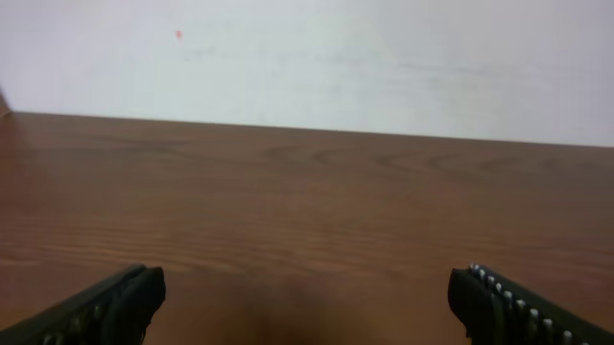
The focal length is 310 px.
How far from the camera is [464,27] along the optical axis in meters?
0.541

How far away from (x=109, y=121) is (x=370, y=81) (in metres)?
0.516

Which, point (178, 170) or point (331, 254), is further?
point (178, 170)

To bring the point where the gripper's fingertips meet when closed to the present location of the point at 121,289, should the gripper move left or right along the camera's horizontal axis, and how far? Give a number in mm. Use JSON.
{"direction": "left", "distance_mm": 48}

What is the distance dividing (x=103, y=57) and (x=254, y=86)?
27.7 centimetres

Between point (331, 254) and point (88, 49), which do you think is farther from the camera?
point (88, 49)

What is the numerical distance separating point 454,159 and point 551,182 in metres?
0.168

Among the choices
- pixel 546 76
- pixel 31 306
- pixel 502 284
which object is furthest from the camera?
pixel 546 76

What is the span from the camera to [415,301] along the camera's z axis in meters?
0.339

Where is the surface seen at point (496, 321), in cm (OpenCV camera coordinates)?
(4.8, 3.8, 7.9)

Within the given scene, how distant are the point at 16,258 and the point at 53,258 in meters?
0.038

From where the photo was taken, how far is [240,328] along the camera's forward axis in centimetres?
30.1

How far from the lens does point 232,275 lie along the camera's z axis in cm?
34.9

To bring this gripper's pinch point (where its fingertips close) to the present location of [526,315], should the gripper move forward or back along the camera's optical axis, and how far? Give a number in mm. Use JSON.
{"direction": "back", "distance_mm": 26}

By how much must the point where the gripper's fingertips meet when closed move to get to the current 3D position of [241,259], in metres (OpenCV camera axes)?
(-0.080, 0.068, 0.273)

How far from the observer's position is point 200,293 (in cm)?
32.7

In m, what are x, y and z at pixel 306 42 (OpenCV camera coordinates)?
(-0.006, -0.231, 0.551)

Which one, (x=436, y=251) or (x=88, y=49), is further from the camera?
(x=88, y=49)

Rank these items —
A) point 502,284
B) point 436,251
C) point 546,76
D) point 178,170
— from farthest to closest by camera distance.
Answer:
point 546,76
point 178,170
point 436,251
point 502,284

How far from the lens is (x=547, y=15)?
1.753 feet

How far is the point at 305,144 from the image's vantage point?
23.36 inches

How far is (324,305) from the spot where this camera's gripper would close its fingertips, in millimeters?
256

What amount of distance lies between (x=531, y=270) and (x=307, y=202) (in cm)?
30.2

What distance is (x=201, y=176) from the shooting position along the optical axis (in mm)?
490

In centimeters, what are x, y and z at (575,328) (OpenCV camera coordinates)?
(5.2, 3.0, 6.0)

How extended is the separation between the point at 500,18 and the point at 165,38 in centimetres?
58.5

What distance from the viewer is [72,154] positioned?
514mm
